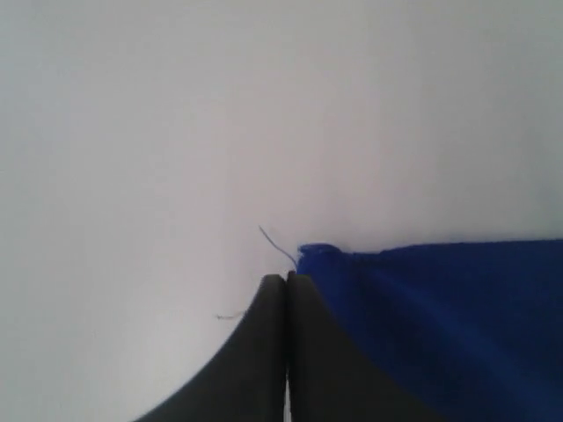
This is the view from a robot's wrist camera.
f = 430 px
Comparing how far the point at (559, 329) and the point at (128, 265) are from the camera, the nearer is the point at (559, 329).
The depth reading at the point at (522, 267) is 186 millimeters.
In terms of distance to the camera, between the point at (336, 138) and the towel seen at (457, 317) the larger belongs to the point at (336, 138).
